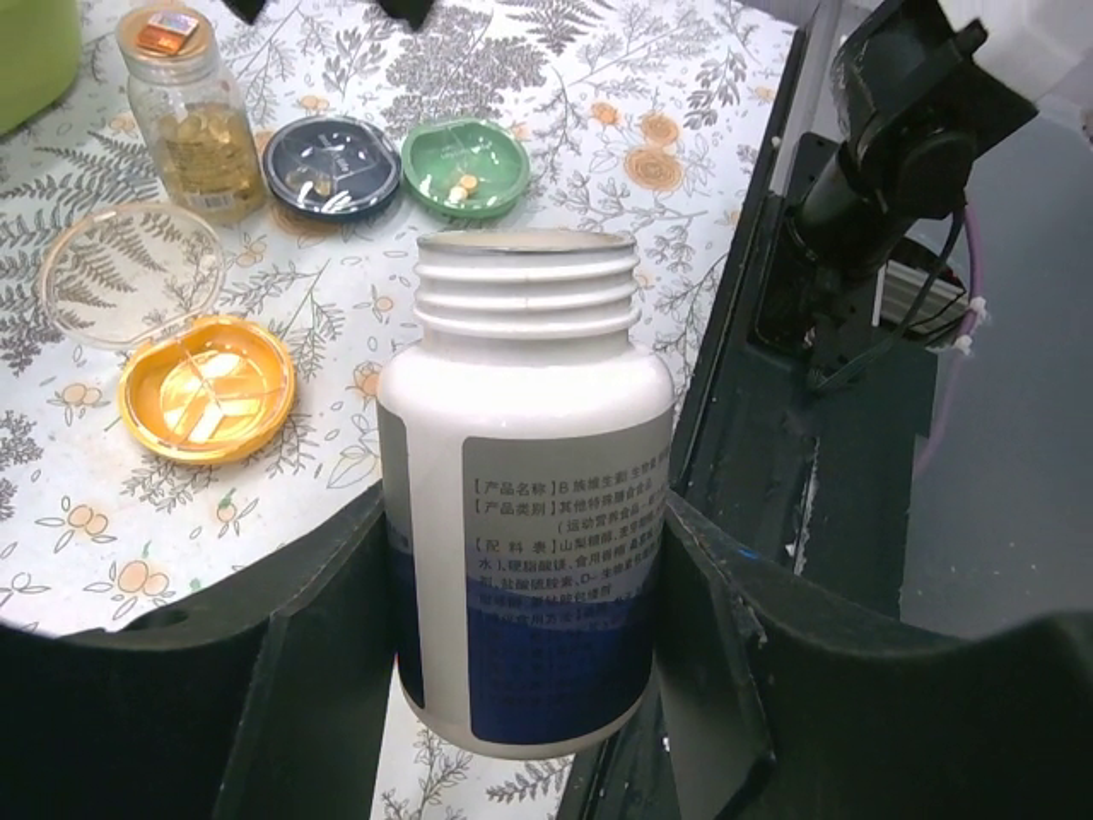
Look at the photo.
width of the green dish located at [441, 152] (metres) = 0.07
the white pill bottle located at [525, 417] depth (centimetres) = 9
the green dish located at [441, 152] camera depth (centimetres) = 40
